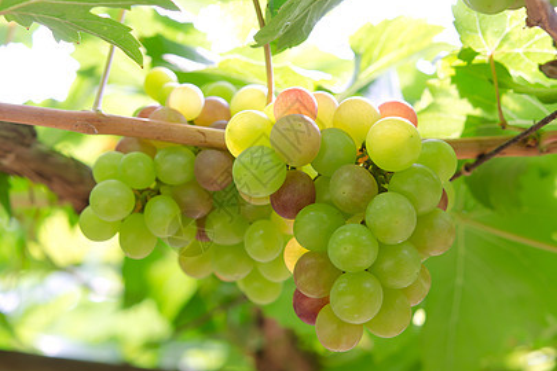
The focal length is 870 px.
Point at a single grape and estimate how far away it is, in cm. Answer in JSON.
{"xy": [391, 217], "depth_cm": 30.1}
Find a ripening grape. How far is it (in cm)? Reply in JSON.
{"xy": [394, 143], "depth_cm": 31.0}
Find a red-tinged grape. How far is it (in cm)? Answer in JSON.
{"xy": [296, 139], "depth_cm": 31.5}
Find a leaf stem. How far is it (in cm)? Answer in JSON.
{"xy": [106, 73], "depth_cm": 40.5}
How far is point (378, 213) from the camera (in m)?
0.303
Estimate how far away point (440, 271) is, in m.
0.513
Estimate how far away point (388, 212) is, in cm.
30.2
